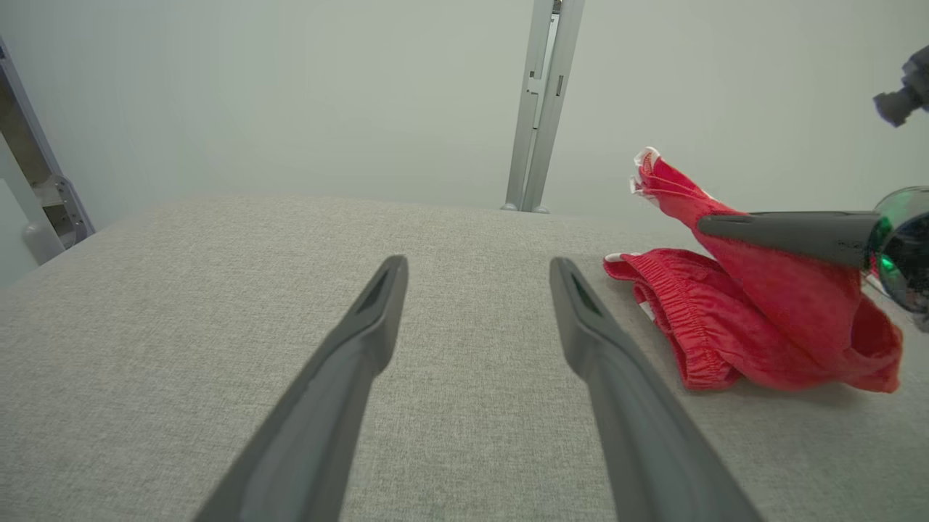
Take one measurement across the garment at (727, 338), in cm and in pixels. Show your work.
True span ≈ 9.5 cm
Opposite edges: (698, 388), (780, 251)
Apparent span = √((780 − 698)² + (388 − 251)²) = 160 px
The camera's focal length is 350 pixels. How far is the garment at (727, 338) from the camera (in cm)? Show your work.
Distance from the camera = focal length × true span ÷ apparent span = 350 × 9.5 ÷ 160 = 20.8 cm
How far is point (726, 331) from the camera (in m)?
0.218
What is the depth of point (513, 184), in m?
0.758
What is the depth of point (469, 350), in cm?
24.5
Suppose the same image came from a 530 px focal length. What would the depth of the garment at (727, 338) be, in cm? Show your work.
Distance from the camera = focal length × true span ÷ apparent span = 530 × 9.5 ÷ 160 = 31.5 cm
